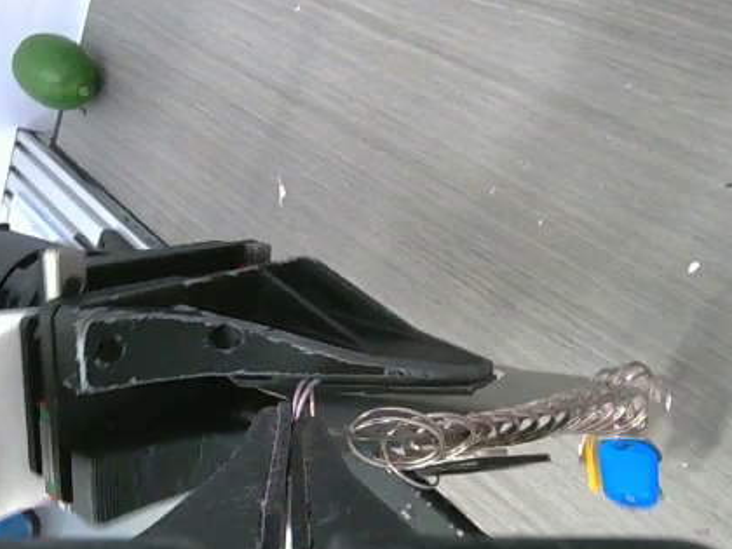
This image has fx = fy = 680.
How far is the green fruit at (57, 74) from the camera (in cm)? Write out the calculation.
Real span ≈ 7.6 cm
Edge pixels: (23, 40), (86, 103)
Span in pixels = √((86 - 23)² + (103 - 40)²) = 89 px
Distance = focal length × real span / span in pixels = 680 × 7.6 / 89 = 58.1 cm
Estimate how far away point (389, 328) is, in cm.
22.3
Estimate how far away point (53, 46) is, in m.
0.613
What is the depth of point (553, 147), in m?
0.364
